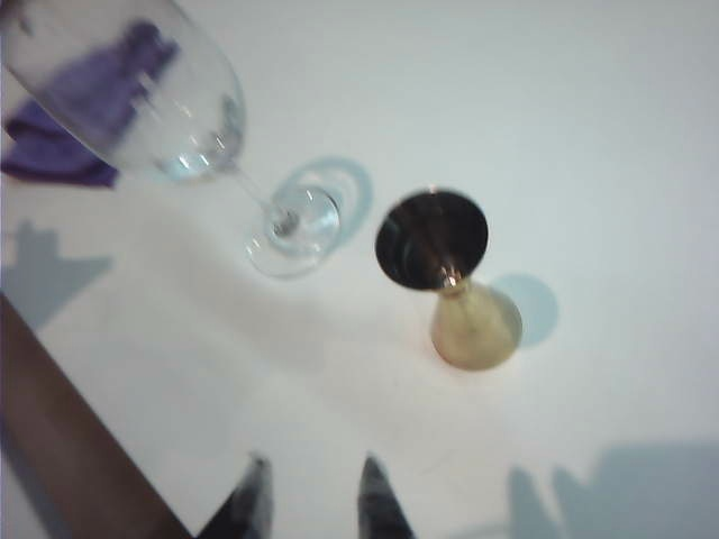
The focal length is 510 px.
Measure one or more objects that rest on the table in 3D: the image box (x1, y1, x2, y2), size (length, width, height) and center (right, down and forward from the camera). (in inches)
- gold metal jigger: [375, 189, 522, 371]; [1.7, 1.6, 4.8]; [1.9, 0.6, 9.5] in

